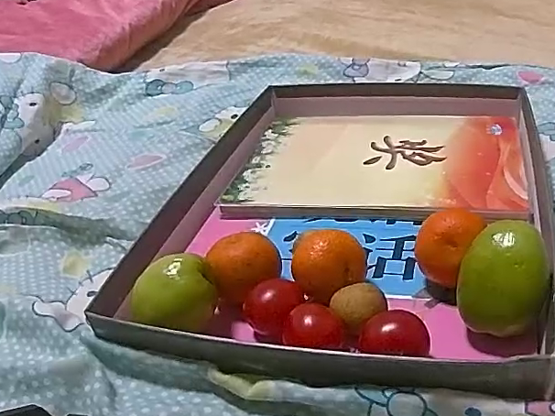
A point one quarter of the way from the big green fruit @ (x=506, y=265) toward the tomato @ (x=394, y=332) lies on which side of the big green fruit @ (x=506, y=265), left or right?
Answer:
left
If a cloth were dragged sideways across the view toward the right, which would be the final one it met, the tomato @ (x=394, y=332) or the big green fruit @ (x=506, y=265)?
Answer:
the big green fruit
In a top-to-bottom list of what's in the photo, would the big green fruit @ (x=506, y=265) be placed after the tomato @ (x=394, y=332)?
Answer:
no
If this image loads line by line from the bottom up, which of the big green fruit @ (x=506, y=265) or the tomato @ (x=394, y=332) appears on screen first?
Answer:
the tomato
